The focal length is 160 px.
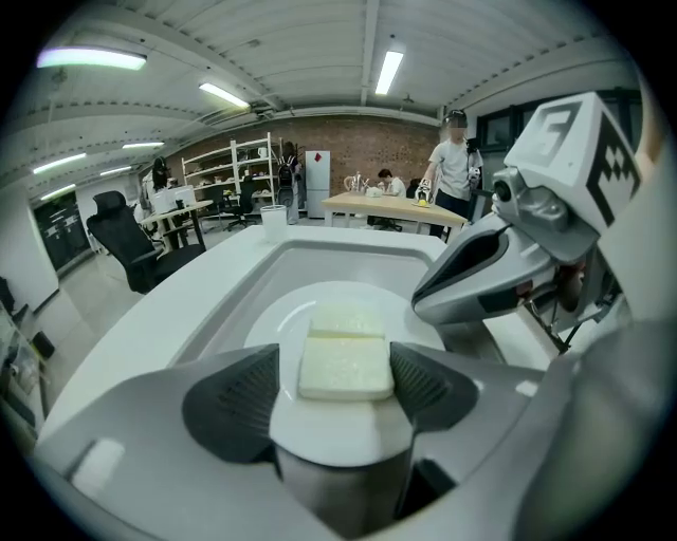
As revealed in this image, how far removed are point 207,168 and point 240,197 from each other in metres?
2.112

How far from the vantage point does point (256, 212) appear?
144.78 inches

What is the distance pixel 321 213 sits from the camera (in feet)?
11.283

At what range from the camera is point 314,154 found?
277.7 cm

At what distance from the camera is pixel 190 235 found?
2775 mm

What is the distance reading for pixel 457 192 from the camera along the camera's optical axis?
3.834 ft

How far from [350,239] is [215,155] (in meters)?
4.955

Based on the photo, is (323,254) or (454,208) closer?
(323,254)

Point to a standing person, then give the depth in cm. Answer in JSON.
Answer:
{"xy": [454, 159], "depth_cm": 104.5}

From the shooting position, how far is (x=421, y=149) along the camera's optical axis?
294.3 centimetres

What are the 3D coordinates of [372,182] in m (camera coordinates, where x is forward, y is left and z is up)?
(3.473, -0.870, 2.061)

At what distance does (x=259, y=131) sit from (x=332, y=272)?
477.3 cm

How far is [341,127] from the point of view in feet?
9.517

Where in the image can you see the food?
[346, 370]

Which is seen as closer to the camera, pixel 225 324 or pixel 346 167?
pixel 225 324

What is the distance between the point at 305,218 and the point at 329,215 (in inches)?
106.90

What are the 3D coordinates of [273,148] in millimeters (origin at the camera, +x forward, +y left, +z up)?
(3153, 1507, 2897)

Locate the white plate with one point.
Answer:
[278,316]

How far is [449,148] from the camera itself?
1.039 m
